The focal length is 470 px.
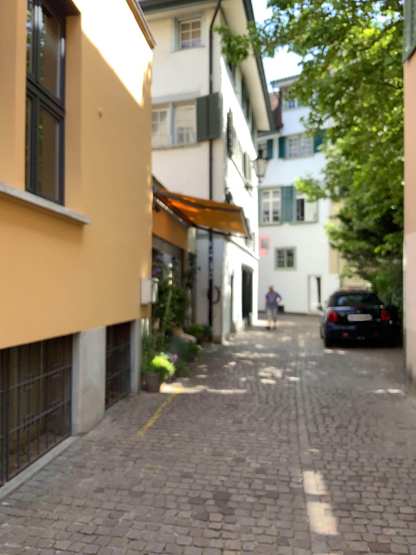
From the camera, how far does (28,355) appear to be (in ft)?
11.9

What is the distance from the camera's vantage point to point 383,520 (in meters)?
2.91

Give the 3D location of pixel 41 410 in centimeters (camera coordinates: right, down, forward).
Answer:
(-142, 113, 394)

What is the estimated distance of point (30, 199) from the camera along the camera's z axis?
3436 millimetres

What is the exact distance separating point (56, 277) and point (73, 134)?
4.94 feet

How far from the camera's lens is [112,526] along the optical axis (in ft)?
9.09

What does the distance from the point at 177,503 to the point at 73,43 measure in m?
4.16

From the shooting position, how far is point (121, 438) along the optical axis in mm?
4336

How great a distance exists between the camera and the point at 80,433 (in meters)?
4.43

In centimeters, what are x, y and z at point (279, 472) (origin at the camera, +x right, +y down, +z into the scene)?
(55, 152, 361)

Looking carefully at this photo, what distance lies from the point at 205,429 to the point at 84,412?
1206 mm

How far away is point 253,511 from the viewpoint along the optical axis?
118 inches

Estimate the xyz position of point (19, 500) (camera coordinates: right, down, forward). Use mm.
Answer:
(-1251, 1485, 3082)

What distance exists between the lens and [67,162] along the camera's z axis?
4473 millimetres

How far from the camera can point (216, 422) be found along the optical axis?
16.1 feet

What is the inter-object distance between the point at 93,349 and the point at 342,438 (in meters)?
2.58
